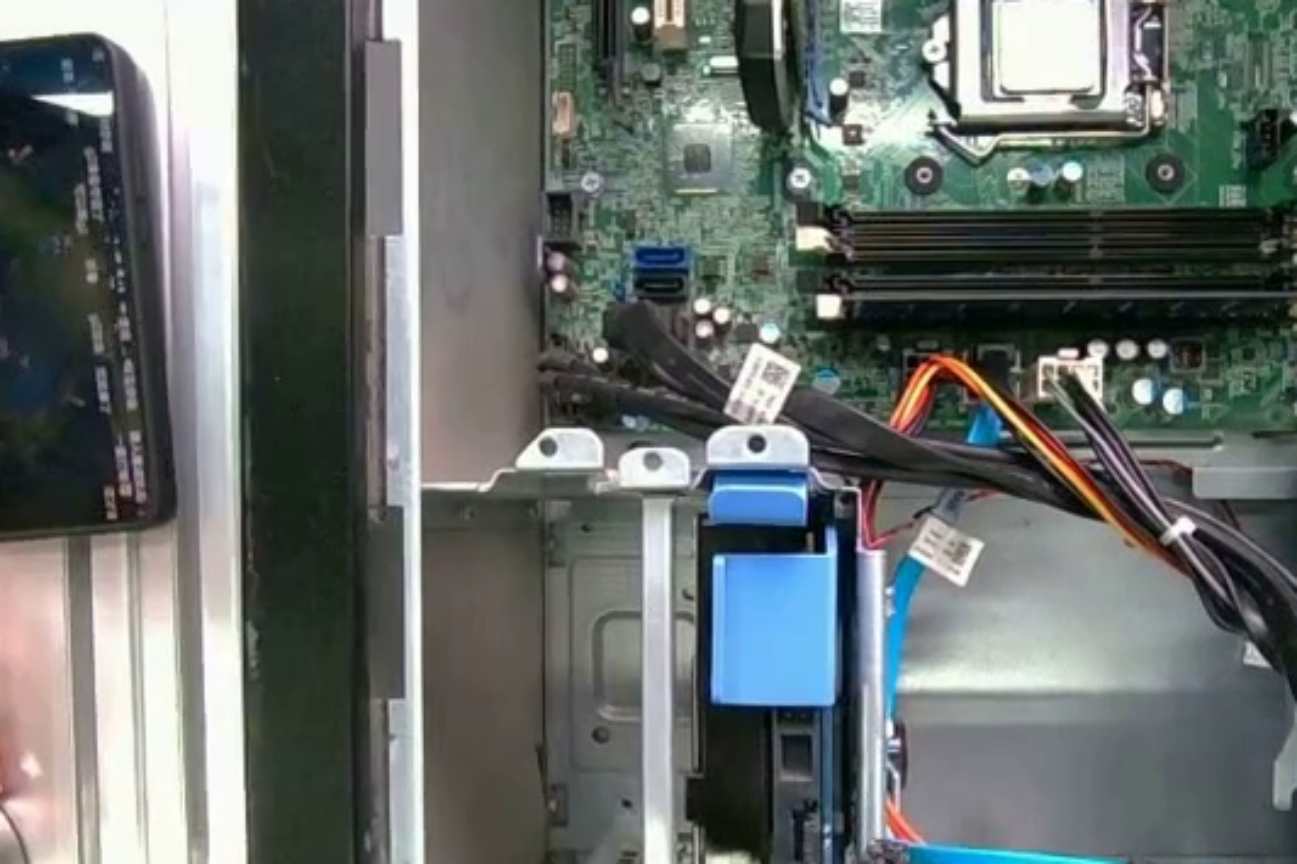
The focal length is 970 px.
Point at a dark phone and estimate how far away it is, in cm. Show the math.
Pixel: (83, 451)
Edges: (85, 35), (85, 531)
Size in the image = 531 - 35 = 496 px
Physical size ~ 16.5 cm
Distance = focal length * physical size / size in the image = 970 * 16.5 / 496 = 32.3 cm
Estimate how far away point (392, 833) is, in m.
0.16
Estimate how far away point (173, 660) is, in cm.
33.6
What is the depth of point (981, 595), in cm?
32.0
